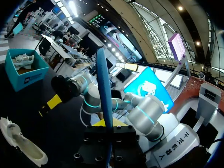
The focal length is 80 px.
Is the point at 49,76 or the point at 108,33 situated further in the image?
the point at 108,33

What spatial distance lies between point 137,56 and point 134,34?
6.403 feet

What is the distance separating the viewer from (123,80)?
5.74m

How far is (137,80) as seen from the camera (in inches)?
52.12

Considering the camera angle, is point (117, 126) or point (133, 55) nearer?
point (117, 126)

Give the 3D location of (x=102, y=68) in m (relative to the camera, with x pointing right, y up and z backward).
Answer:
(-0.008, 0.013, -0.065)

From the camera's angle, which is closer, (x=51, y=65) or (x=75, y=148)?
(x=75, y=148)

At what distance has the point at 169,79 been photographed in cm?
157.2

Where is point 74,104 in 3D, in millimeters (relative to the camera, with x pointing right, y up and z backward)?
(-392, -204, -728)

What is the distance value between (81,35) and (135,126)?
725.7 centimetres

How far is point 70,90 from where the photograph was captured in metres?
0.29

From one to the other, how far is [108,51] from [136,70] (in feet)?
9.81

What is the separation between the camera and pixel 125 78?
576.3 cm

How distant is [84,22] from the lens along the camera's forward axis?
496.0 centimetres

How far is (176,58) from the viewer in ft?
4.79

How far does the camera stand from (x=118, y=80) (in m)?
5.91

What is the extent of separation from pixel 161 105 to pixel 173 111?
6.590ft

